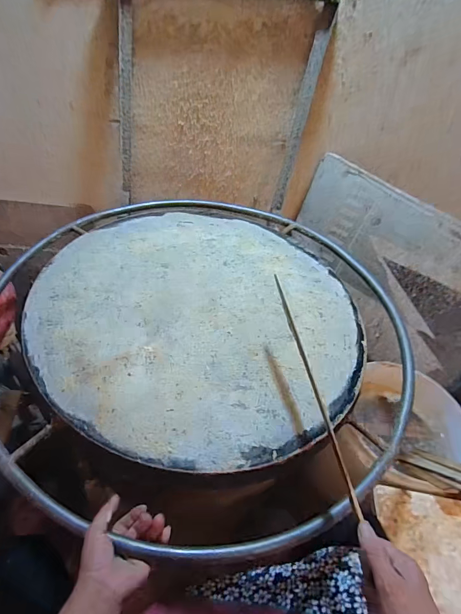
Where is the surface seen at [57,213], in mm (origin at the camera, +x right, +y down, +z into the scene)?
(-579, -304, 1132)

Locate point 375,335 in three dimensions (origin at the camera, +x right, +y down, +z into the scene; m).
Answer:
(0.413, 0.089, 1.106)

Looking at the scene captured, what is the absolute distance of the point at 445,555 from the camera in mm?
653

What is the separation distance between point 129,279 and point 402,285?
2.372ft

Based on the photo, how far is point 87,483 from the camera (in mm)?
770

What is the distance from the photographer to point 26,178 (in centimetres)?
105.0

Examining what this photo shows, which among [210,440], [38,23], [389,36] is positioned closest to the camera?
[210,440]

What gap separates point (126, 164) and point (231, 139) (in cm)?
29.3

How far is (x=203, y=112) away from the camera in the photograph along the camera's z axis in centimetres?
94.5

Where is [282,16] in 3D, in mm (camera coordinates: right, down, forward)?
(104, -626, 823)

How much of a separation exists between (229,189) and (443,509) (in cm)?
92.5

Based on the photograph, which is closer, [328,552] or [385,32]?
[328,552]

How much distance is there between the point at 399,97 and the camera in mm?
977

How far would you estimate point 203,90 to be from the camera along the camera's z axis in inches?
35.81

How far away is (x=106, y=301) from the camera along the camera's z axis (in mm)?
667

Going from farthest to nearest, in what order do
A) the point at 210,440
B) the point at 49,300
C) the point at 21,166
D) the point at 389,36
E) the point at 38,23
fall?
the point at 21,166
the point at 389,36
the point at 38,23
the point at 49,300
the point at 210,440

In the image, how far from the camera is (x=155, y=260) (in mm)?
766

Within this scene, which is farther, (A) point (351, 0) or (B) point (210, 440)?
(A) point (351, 0)

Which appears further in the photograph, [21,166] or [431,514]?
[21,166]

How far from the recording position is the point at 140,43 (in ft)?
2.68

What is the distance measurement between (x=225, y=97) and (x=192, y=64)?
10.8 centimetres

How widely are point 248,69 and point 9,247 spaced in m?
0.91

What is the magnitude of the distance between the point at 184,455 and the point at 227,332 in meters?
0.24
